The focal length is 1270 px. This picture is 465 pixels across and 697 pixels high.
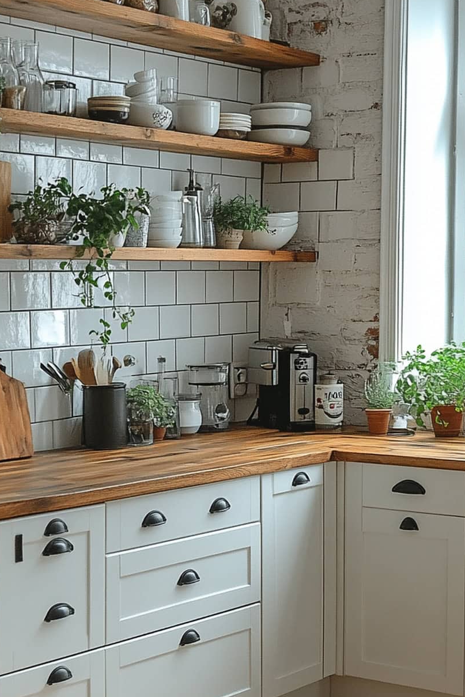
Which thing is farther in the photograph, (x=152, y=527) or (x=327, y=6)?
(x=327, y=6)

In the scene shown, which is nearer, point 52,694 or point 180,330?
point 52,694

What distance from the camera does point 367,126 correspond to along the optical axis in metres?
4.94

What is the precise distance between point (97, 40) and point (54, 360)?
1.10 meters

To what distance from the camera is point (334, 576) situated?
4313mm

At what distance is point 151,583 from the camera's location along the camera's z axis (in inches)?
143

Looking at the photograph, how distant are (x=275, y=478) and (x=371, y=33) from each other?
1.89m

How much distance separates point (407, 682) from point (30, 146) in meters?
2.14

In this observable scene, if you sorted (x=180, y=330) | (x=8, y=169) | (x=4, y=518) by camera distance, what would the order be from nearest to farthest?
(x=4, y=518)
(x=8, y=169)
(x=180, y=330)

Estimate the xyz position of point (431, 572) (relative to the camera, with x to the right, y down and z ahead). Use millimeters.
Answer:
(649, 729, 4109)

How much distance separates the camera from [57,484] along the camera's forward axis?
3449 millimetres

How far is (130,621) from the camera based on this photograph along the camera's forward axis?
11.7 ft

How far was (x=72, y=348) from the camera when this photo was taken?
4.27m

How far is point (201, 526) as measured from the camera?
381cm

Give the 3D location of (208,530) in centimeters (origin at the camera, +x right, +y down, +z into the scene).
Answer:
(-7, 55, 384)

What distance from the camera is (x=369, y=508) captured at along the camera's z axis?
4.24 m

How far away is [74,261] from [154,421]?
61 centimetres

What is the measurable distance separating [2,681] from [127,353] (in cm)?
158

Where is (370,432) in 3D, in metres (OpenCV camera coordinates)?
(0.51, 0.31, 4.71)

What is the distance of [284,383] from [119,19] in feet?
4.84

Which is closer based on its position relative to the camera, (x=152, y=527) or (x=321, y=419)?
(x=152, y=527)

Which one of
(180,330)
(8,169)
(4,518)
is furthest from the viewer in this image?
(180,330)

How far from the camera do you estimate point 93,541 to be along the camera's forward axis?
343cm
